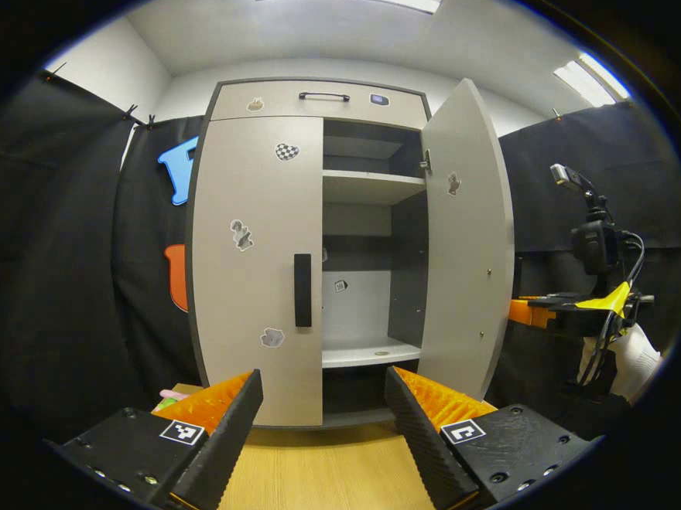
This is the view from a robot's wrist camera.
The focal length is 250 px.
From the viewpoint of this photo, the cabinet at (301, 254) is 46.2 centimetres away.
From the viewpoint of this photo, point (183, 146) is 86.5 centimetres away.
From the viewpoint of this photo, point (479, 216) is 36.1 centimetres away.
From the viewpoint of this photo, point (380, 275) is 84.9 centimetres away.
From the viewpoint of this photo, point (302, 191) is 47.5 centimetres away.
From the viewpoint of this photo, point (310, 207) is 47.9 centimetres away.
